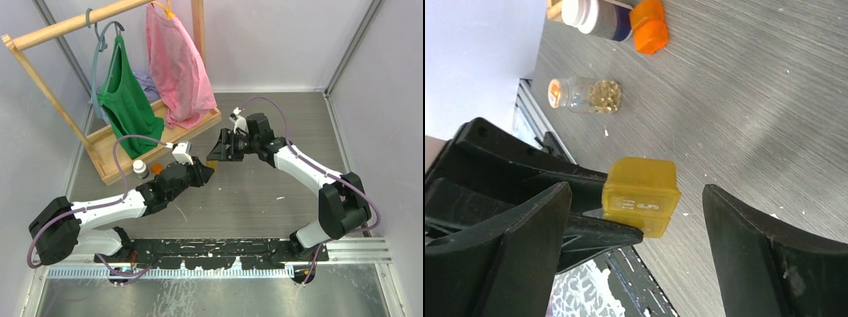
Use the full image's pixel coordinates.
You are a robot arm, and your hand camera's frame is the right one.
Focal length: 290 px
**Distance from the jaw tips to the white-capped bottle at (x=596, y=14) along the approach axis? Report lengths in inches.**
Looking down the gripper's axis, the fingertips are behind the white-capped bottle at (x=596, y=14) by 10.8 inches.

**So how far away from us is the orange pill box at (x=650, y=25) in this picture? Report lengths in inches.**
Looking through the camera, the orange pill box at (x=650, y=25) is about 13.4 inches away.

